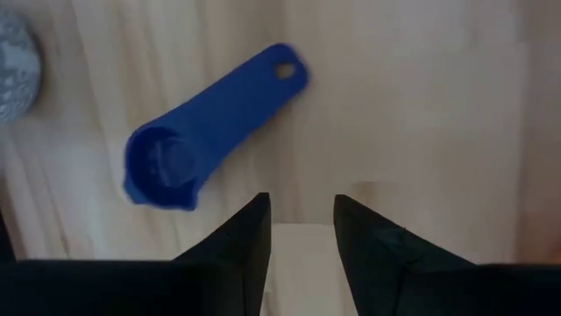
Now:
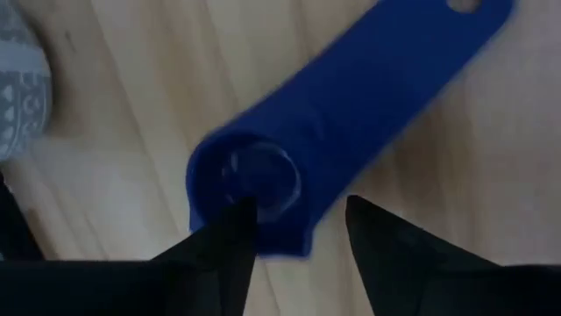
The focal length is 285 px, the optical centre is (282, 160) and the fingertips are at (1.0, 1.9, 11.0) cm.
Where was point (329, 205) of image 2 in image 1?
[208, 176]
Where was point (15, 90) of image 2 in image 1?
[14, 80]
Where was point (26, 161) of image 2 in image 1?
[7, 134]
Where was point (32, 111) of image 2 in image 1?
[22, 95]
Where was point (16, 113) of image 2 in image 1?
[11, 95]
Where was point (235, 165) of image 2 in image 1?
[159, 149]
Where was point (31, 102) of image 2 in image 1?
[23, 89]
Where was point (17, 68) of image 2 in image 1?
[17, 66]
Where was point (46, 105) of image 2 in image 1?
[33, 92]
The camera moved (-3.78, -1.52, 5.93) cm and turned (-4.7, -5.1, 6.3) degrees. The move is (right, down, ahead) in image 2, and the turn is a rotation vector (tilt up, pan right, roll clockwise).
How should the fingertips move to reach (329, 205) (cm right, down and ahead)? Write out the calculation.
In image 1: (208, 176)
Lens distortion: small
Without the rotation = (208, 176) rotated by (4.7, 5.1, -6.3) degrees = (236, 159)
Disparity in x = 236 − 329 = -93 px
Pixels from centre = 236 − 282 = -46 px
Depth = (focal length × move right − pixels from centre × move ahead) ÷ disparity = (285 × (-3.78) − (-46) × 5.93) ÷ (-93) = (-1077.3 − (-272.78)) ÷ (-93) = -804.52 ÷ (-93) = 8.7 cm
Right of the camera = (x − centre x) × depth ÷ focal length = (329 − 282) × 8.7 ÷ 285 = 1.4 cm
Down from the camera = (y − centre y) × depth ÷ focal length = (205 − 160) × 8.7 ÷ 285 = 1.4 cm
From the fingertips = (right, down, depth) − fingertips = (1.4, 1.4, 8.7) − (1.0, 1.9, 11.0) = (0.4, -0.5, -2.3) cm
Would the fingertips close on that exact spot? maybe
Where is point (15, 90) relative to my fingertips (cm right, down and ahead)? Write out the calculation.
In image 1: (14, 80)
Lens distortion: small, but the parallax is too slight for a reliable depth
Estimated depth ≈ 11.3 cm
Right of the camera = (x − centre x) × depth ÷ focal length = (15 − 282) × 11.3 ÷ 285 = -10.6 cm
Down from the camera = (y − centre y) × depth ÷ focal length = (90 − 160) × 11.3 ÷ 285 = -2.8 cm
From the fingertips = (right, down, depth) − fingertips = (-10.6, -2.8, 11.3) − (1.0, 1.9, 11.0) = (-11.6, -4.7, 0.3) cm
Would the fingertips close on that exact spot? no
